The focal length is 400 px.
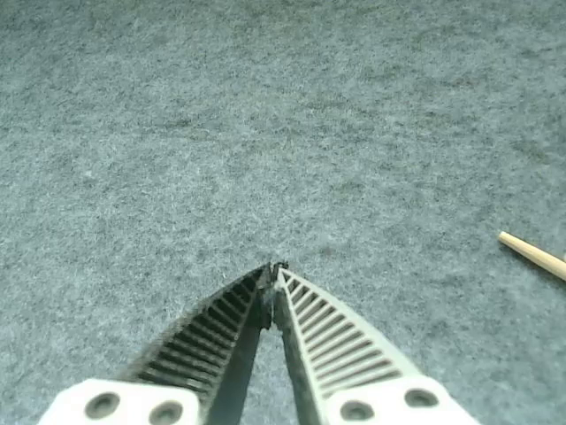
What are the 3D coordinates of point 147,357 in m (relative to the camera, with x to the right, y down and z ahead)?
(-0.030, 0.032, 0.088)

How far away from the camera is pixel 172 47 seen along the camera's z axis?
23.9 cm

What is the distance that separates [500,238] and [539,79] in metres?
0.08

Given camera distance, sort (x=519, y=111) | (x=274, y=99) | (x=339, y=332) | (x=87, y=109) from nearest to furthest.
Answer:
(x=339, y=332) → (x=519, y=111) → (x=274, y=99) → (x=87, y=109)

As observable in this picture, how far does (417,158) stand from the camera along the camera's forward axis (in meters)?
0.18

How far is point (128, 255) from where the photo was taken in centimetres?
19.0

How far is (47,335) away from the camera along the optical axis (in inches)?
7.13

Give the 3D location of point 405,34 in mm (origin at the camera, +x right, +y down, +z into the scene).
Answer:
(63, -91, 207)

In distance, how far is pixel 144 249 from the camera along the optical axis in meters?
0.19

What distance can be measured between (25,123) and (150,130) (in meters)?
0.09

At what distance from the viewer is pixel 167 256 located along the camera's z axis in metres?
0.19

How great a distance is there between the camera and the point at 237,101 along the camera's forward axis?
213mm

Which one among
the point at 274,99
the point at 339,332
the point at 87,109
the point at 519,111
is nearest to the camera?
the point at 339,332

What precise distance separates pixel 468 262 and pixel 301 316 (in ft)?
0.29

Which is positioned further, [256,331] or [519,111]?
[519,111]

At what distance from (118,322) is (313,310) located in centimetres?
11.0

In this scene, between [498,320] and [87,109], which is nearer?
[498,320]

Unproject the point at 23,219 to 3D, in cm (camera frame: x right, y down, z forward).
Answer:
(-13.7, 0.4, 21.1)

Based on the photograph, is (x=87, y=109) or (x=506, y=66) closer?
(x=506, y=66)

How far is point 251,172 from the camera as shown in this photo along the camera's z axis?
194 mm

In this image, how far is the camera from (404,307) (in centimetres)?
15.5

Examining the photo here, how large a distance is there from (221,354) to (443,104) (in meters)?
0.15

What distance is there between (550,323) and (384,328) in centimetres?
5.8
